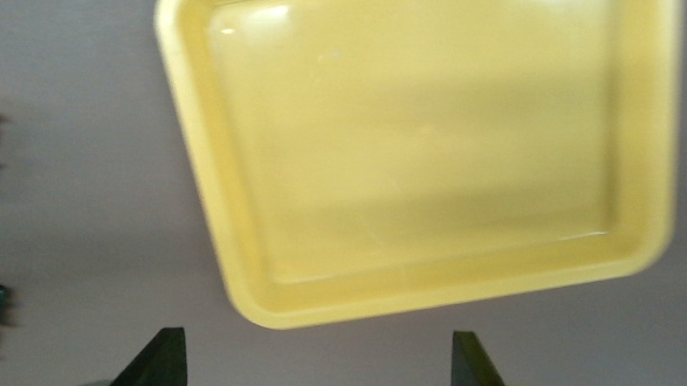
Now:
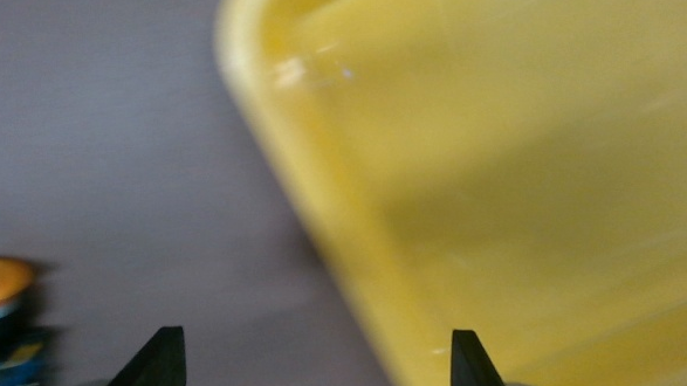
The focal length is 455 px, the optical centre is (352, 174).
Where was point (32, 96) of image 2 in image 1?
[24, 0]
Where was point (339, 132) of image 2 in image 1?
[223, 87]
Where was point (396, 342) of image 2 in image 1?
[220, 228]
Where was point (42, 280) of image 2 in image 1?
out of view
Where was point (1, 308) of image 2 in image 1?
out of view
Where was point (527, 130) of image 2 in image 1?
[342, 122]
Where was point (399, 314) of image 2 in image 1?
[227, 211]
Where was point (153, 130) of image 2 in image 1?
[102, 48]
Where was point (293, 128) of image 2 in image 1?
[188, 74]
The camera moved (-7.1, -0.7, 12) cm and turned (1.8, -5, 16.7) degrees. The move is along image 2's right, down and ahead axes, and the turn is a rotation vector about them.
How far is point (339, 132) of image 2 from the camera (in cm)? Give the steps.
Match in image 1: (223, 87)
Lens distortion: small
Corrected for the turn = (223, 87) rotated by (-1.8, 5, -16.7) degrees = (248, 137)
Shift in x = 248 - 339 = -91 px
Pixels from centre = 248 - 352 = -104 px
Depth = (focal length * move right - pixels from centre * move ahead) / shift = (455 * (-7.1) - (-104) * 12) / (-91) = (-3230.5 - (-1248)) / (-91) = -1982.5 / (-91) = 21.8 cm
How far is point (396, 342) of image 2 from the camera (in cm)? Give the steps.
Match in image 1: (220, 228)
Lens distortion: small
Corrected for the turn = (220, 228) rotated by (-1.8, 5, -16.7) degrees = (284, 271)
Shift in x = 284 - 396 = -112 px
Pixels from centre = 284 - 352 = -68 px
Depth = (focal length * move right - pixels from centre * move ahead) / shift = (455 * (-7.1) - (-68) * 12) / (-112) = (-3230.5 - (-816)) / (-112) = -2414.5 / (-112) = 21.6 cm
